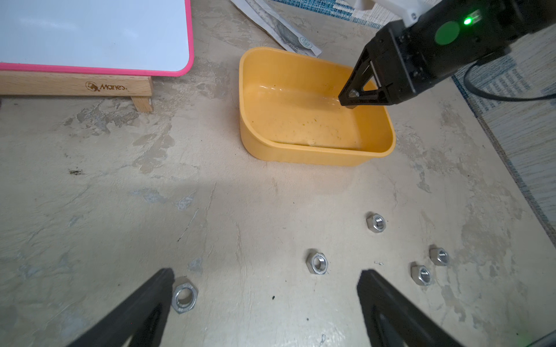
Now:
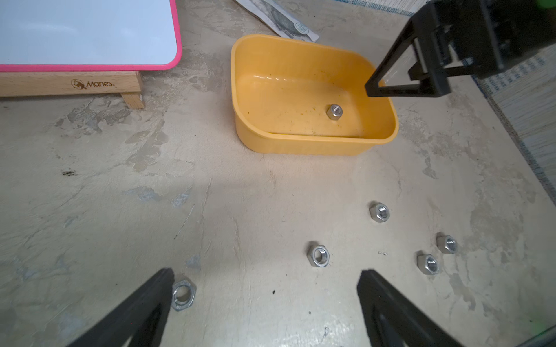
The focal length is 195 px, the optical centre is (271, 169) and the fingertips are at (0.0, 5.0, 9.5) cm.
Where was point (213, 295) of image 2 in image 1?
[214, 299]
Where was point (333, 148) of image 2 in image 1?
[332, 158]
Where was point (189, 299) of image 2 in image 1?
[191, 302]
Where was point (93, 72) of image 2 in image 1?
[108, 75]
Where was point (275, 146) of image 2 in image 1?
[278, 155]
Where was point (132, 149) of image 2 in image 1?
[139, 151]
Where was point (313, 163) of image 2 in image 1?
[313, 172]
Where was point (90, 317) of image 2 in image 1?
[92, 316]
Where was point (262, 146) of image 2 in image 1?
[265, 154]
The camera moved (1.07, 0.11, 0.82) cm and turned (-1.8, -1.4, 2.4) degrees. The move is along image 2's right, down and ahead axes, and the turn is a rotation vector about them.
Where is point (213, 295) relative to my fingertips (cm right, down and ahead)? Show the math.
In image 1: (214, 299)
Lens distortion: small
With the camera's turn undone = (214, 299) rotated by (1.8, 1.4, -2.4) degrees = (225, 292)
Parallax in x = 225 - 213 = 12 px
Pixels from centre = 225 - 271 = -46 px
Depth = (focal length * move right - pixels from centre * move ahead) / parallax = (195 * 1.07 - (-46) * 0.82) / 12 = (208.65 - (-37.72)) / 12 = 246.37 / 12 = 20.5 cm
Right of the camera ~ -6.1 cm
Down from the camera ~ 12.5 cm
From the fingertips = (right, down, depth) - fingertips = (-6.1, 12.5, 20.5) - (0.0, 5.0, 9.5) = (-6.1, 7.5, 11.0) cm
Would closing now pinch that exact spot? no
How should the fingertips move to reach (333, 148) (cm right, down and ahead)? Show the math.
In image 1: (332, 158)
Lens distortion: small
With the camera's turn undone = (332, 158) rotated by (1.8, 1.4, -2.4) degrees = (337, 149)
Parallax in x = 337 - 333 = 4 px, too small to triangulate
Depth by eye ~ 27.7 cm
Right of the camera ~ 8.8 cm
Down from the camera ~ -2.8 cm
From the fingertips = (right, down, depth) - fingertips = (8.8, -2.8, 27.7) - (0.0, 5.0, 9.5) = (8.8, -7.8, 18.2) cm
Would closing now pinch that exact spot? no
